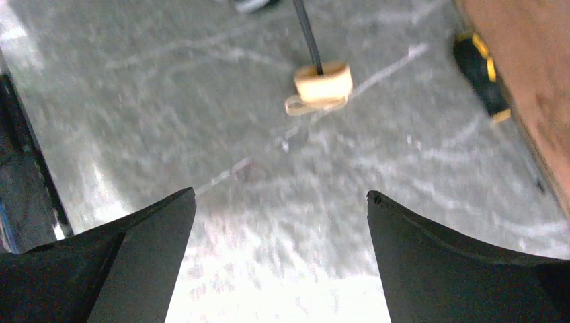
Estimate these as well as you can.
Left of the end effector or right of it, where's the cream handle at (324,81)? Format: JSON
=> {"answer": "right"}
How much more must the gripper move forward for its fingers to be level with the cream handle at (324,81)? Give it in cm. Format: JSON
=> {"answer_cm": 15.5}
